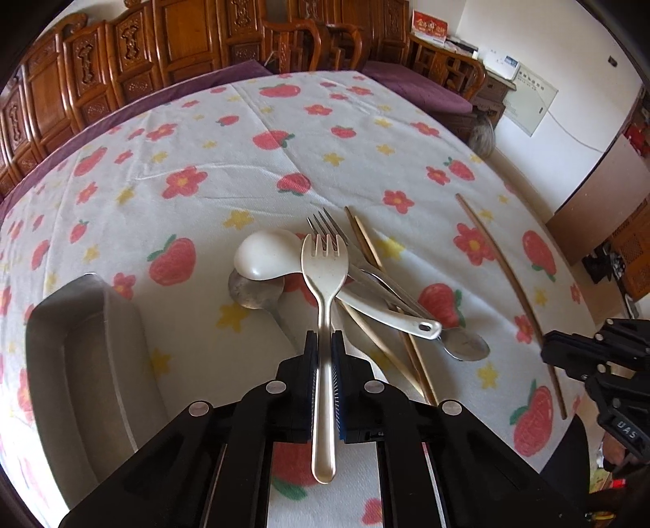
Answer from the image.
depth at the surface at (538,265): 24 centimeters
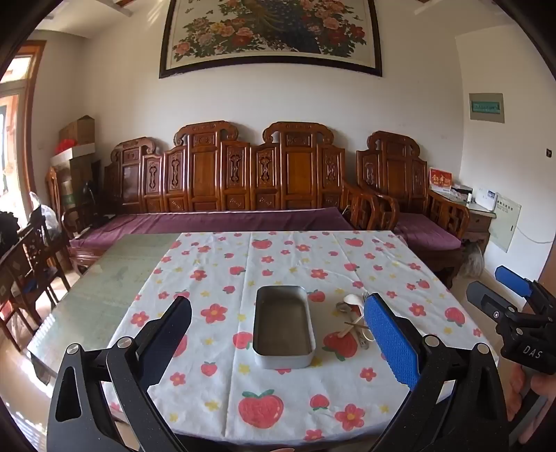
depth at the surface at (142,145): 140 centimeters
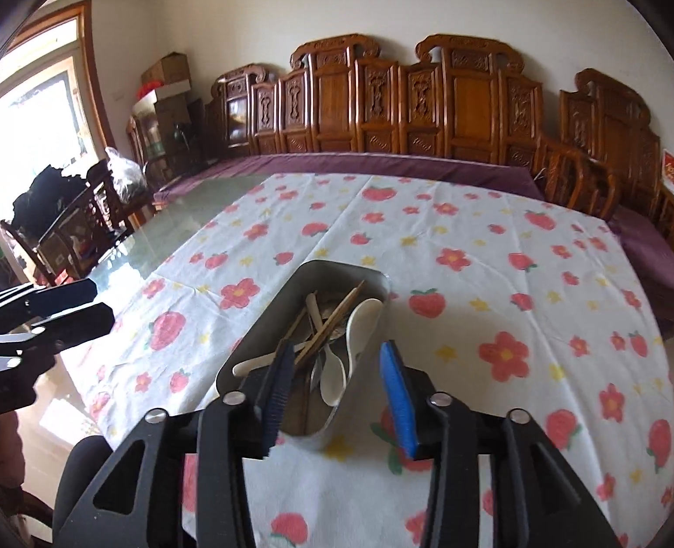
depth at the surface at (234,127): 154 centimeters
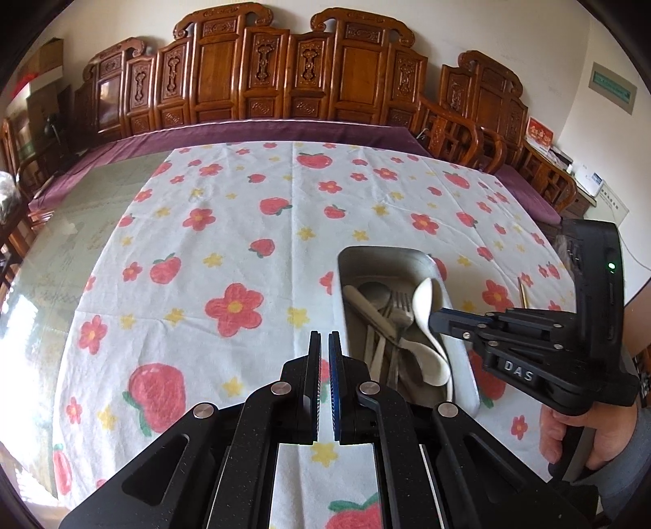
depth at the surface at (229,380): 22 centimeters
